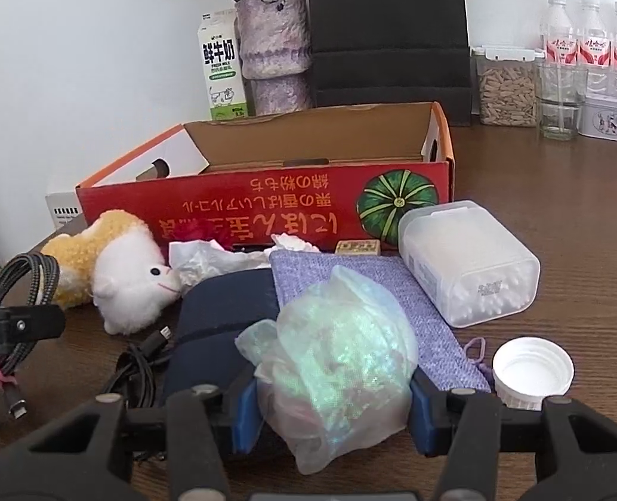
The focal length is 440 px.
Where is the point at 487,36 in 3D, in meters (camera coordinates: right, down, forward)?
(0.305, -0.376, 0.664)

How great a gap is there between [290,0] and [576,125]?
0.497 m

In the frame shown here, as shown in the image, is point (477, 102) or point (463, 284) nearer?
point (463, 284)

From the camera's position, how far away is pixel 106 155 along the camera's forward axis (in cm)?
109.4

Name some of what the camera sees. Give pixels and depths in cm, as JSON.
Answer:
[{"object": "crumpled iridescent plastic bag", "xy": [334, 360], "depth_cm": 11.6}]

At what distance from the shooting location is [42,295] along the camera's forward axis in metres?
0.228

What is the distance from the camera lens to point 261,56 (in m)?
0.704

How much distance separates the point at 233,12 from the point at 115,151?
528 mm

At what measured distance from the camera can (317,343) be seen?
4.67 inches

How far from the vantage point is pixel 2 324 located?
0.161 m

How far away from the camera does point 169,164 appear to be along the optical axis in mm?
512

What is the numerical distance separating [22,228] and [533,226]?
5.369 feet

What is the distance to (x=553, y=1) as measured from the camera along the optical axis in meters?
0.563

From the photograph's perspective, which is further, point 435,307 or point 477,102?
point 477,102

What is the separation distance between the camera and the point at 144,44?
897mm

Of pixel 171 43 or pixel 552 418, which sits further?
pixel 171 43

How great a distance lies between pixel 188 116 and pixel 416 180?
0.783 m

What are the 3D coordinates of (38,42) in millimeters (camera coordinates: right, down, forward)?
(-770, -592, 985)
